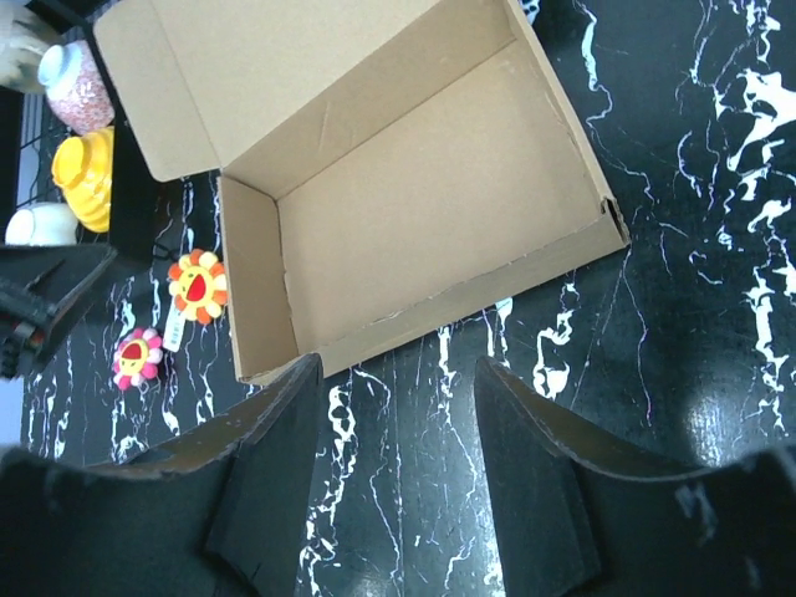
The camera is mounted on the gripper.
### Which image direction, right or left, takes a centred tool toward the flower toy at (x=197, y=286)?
Left.

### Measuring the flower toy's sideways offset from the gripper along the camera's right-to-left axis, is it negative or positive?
Positive.

